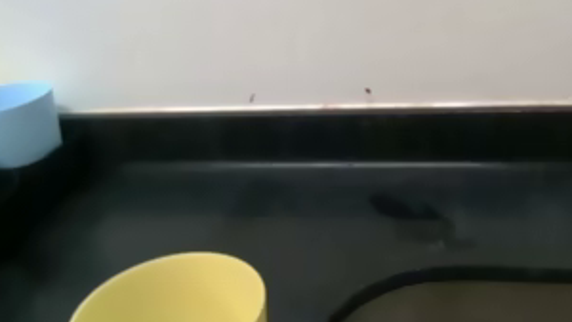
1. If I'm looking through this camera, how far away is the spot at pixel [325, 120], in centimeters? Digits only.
49
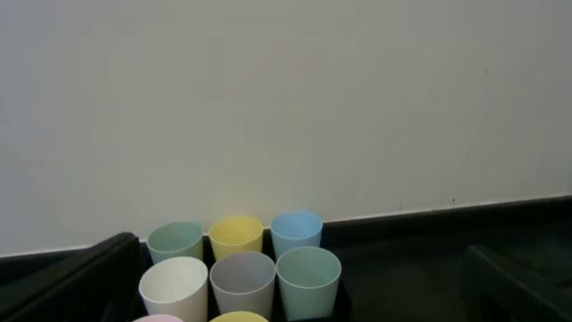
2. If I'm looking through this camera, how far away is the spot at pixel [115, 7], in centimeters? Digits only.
40
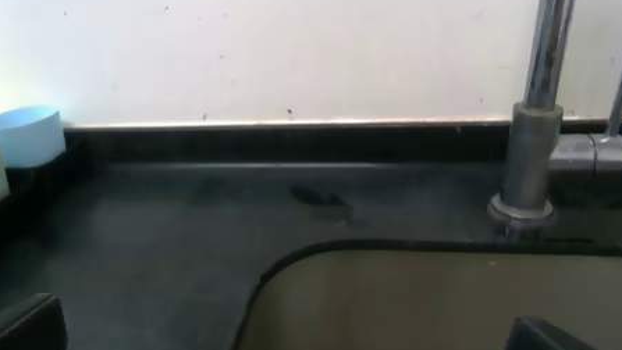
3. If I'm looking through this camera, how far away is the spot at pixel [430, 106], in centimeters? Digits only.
47
